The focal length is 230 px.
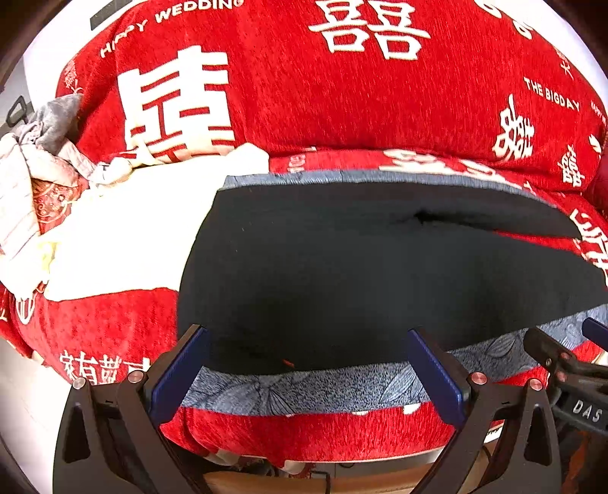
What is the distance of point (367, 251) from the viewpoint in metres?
0.242

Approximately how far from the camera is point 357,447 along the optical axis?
167mm

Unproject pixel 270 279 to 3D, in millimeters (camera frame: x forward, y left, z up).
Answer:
(236, 36, -20)

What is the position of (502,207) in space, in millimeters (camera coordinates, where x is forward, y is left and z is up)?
(249, -289, 76)

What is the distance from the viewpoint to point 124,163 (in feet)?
1.365

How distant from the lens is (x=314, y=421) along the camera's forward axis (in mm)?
176

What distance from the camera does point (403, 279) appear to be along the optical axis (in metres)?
0.221

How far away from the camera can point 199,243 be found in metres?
0.293

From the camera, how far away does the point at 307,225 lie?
266mm

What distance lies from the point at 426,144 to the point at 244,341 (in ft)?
1.742

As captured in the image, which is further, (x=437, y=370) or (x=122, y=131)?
(x=122, y=131)

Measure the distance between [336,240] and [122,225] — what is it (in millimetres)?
377

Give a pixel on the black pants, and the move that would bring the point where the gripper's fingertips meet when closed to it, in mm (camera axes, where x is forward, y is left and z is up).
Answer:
(380, 281), offset (92, -74, 13)

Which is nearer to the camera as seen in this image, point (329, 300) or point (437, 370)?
point (437, 370)

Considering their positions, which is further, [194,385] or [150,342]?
[150,342]

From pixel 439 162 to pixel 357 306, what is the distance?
419mm

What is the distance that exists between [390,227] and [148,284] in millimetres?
310

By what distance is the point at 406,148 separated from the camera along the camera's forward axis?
46.0 cm
